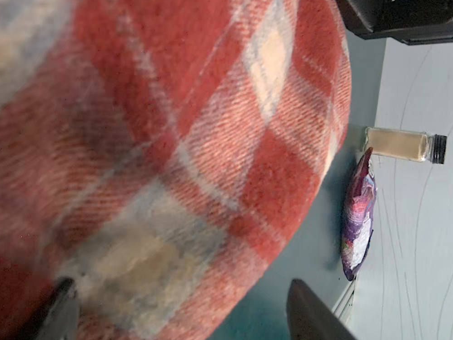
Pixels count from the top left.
Input: The cloth seen at <156, 122>: nearer than 3.8 cm to the end effector's fingertips? Reply YES or NO.
Output: NO.
